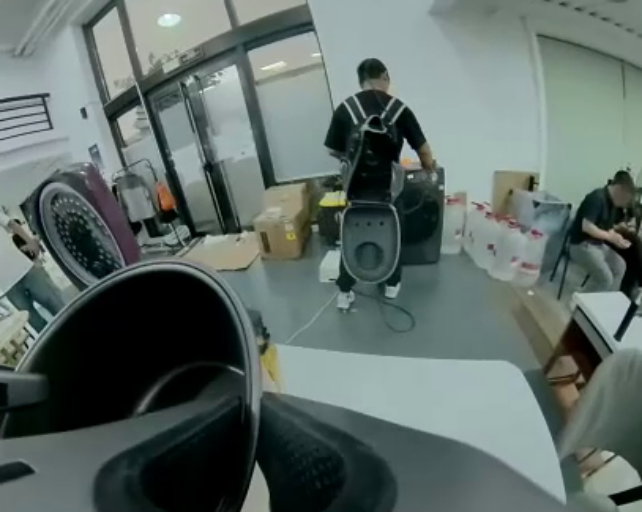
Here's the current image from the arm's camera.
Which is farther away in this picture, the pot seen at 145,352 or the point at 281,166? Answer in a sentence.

Depth comparison of the pot seen at 145,352 and the point at 281,166: the farther is the point at 281,166.

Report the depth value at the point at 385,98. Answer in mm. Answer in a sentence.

The range from the camera to the point at 385,98 is 1225 millimeters.

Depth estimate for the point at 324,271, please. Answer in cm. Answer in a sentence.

Seen from the camera, the point at 324,271 lies at a depth of 209.3 centimeters.

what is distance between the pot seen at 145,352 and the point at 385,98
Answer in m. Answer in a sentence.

The direct distance between the pot seen at 145,352 and the point at 385,98 works out to 1.519 meters.

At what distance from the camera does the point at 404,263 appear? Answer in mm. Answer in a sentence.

The depth of the point at 404,263 is 2247 millimeters.

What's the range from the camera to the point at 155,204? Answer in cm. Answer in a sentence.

In this image, the depth of the point at 155,204 is roughly 308.8 centimeters.

